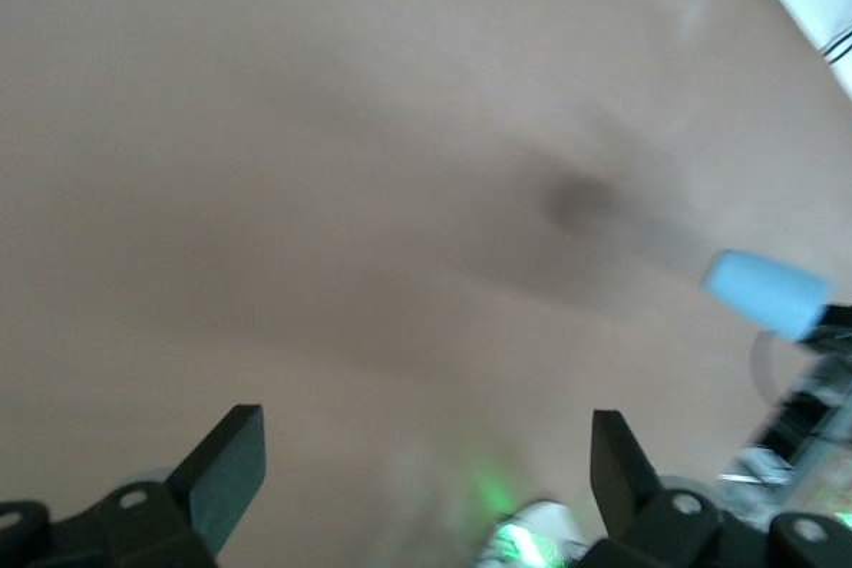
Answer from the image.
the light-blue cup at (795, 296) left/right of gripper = Right
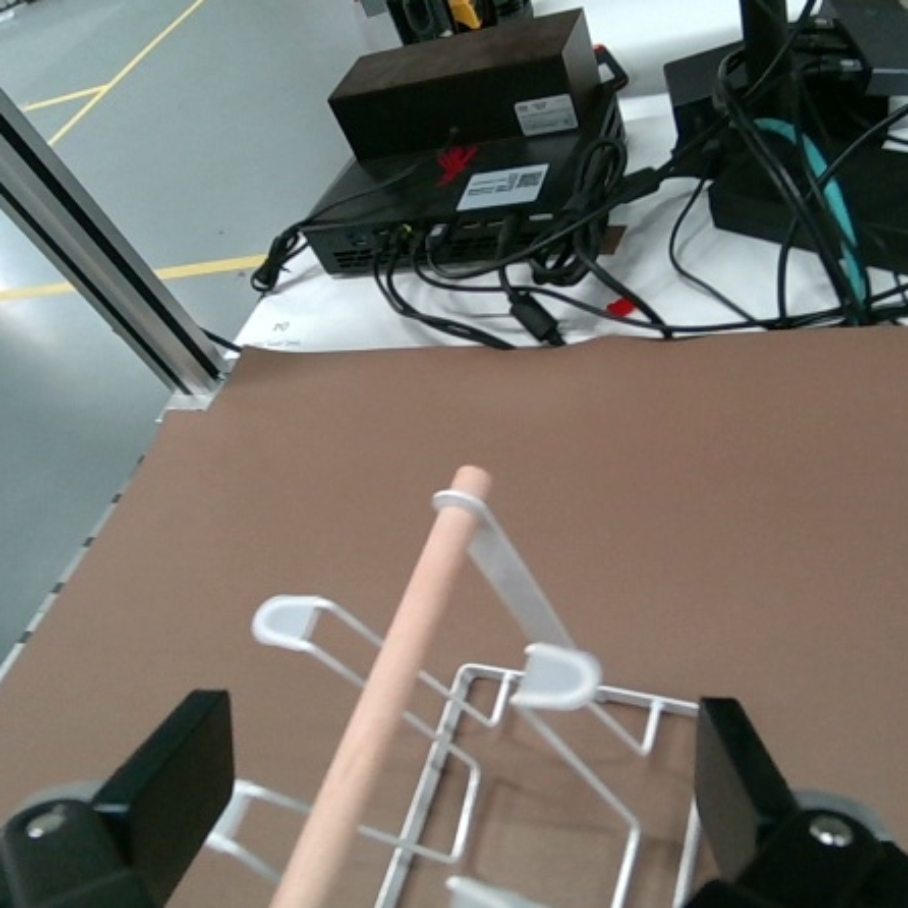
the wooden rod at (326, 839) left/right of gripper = Left
